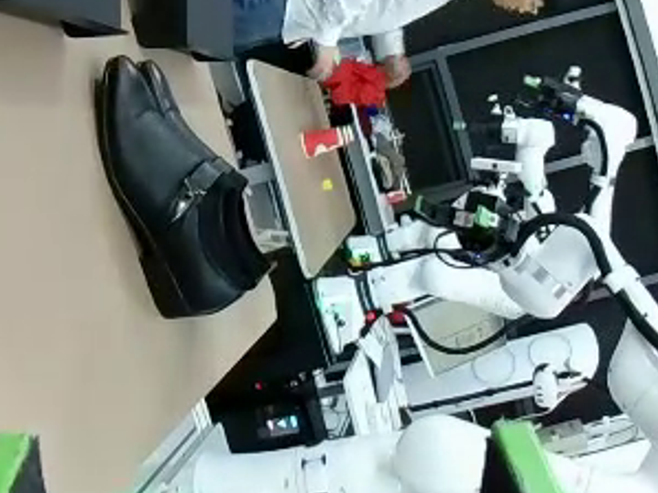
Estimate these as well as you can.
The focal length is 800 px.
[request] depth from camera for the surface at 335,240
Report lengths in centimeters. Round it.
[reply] 256 centimeters
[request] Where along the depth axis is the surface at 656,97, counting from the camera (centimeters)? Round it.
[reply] 419 centimeters
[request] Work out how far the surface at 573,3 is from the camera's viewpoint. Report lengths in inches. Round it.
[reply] 171 inches
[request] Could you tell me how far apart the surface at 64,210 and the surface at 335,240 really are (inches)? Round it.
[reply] 76 inches
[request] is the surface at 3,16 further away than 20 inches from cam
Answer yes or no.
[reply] yes
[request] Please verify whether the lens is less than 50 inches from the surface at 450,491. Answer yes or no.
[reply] yes
